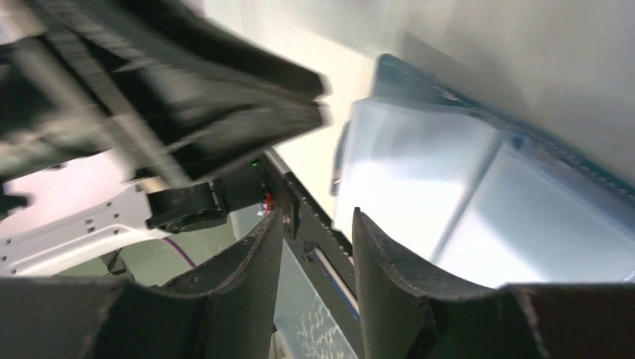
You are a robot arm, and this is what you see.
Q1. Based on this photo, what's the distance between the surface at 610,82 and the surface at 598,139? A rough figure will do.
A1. Roughly 2 centimetres.

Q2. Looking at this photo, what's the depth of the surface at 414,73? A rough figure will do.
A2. Roughly 17 centimetres.

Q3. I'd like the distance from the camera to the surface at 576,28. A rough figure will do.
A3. Roughly 10 centimetres.

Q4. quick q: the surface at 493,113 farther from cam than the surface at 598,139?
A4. Yes.

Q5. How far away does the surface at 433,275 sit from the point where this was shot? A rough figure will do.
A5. Roughly 8 centimetres.

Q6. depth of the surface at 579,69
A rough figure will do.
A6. Roughly 11 centimetres.

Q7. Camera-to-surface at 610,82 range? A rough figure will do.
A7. Roughly 10 centimetres.

